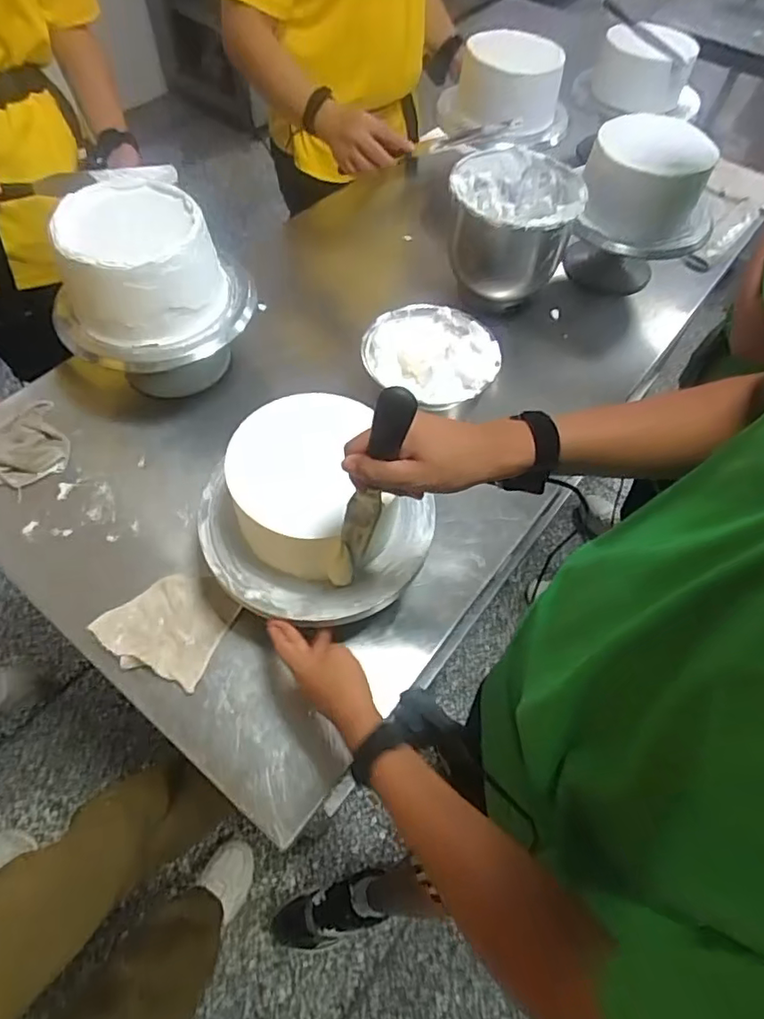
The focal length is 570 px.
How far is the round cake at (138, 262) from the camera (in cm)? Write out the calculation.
Edges: (57, 262), (220, 262)
Actual size ≈ 22.8 cm
Size in pixels = 220 − 57 = 163 px
Depth = focal length × actual size ÷ size in pixels = 570 × 22.8 ÷ 163 = 79.7 cm
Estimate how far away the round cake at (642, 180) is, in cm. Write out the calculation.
Edges: (584, 167), (715, 167)
Actual size ≈ 22.3 cm
Size in pixels = 715 − 584 = 131 px
Depth = focal length × actual size ÷ size in pixels = 570 × 22.3 ÷ 131 = 97.0 cm
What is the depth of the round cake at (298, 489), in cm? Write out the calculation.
Edges: (301, 393), (301, 579)
Actual size ≈ 21.4 cm
Size in pixels = 579 − 393 = 186 px
Depth = focal length × actual size ÷ size in pixels = 570 × 21.4 ÷ 186 = 65.6 cm
